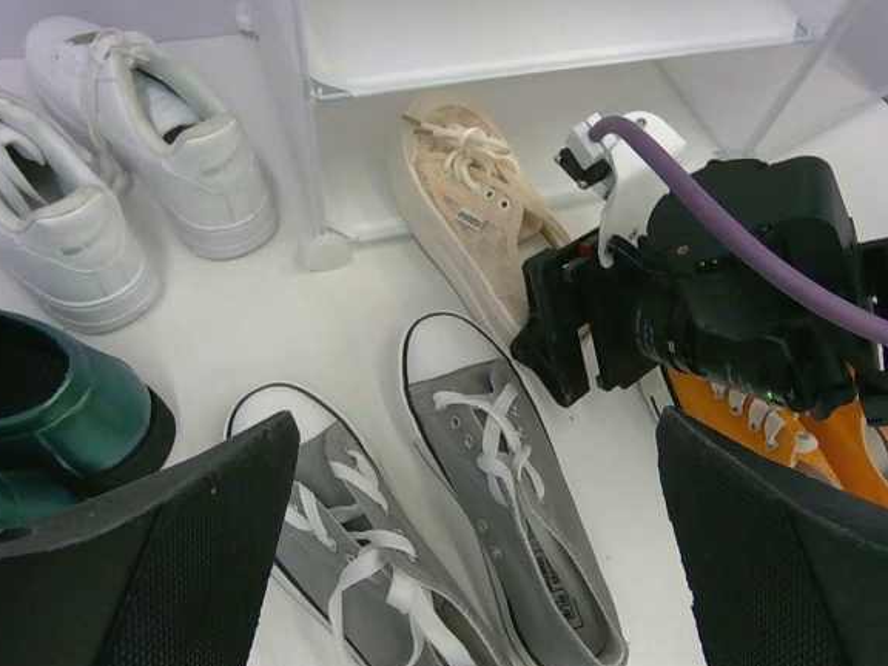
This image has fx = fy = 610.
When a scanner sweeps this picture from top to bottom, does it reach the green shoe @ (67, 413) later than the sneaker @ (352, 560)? no
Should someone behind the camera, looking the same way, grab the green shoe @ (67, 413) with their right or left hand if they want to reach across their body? right
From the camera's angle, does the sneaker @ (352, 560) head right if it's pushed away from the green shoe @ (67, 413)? yes
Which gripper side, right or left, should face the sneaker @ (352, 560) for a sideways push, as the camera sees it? left
